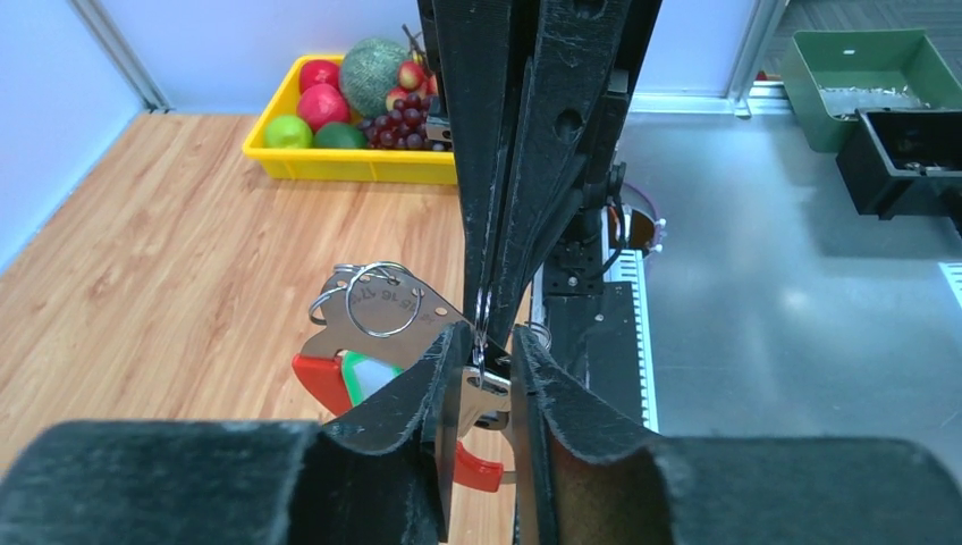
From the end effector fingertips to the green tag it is 5.1 cm.
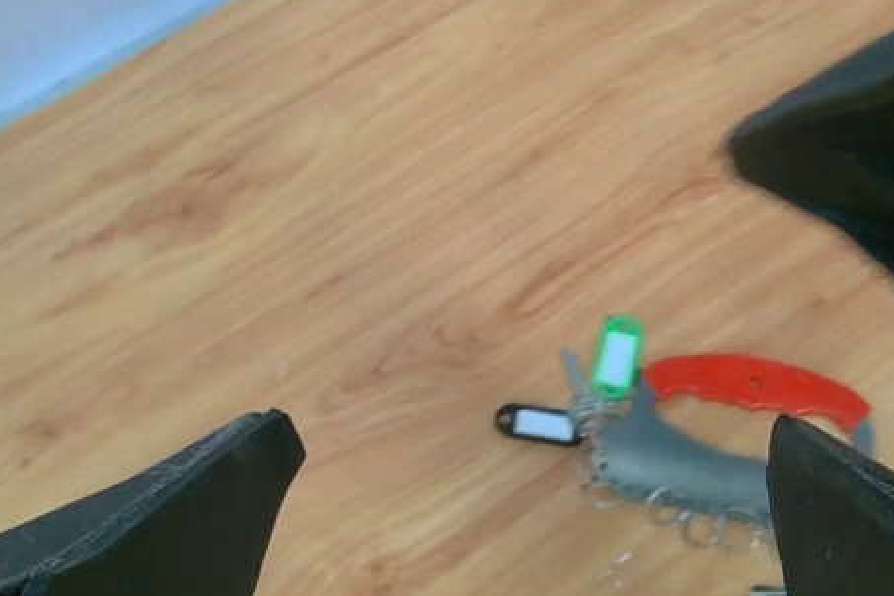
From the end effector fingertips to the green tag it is 32.5 cm.
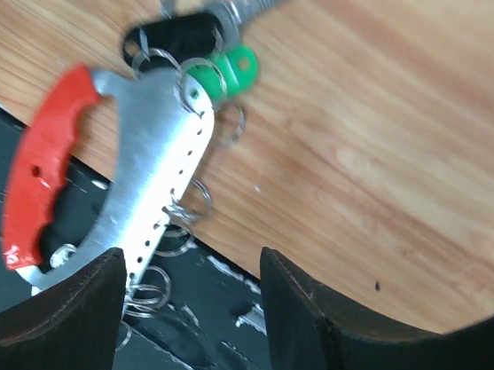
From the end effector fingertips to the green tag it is 9.2 cm.
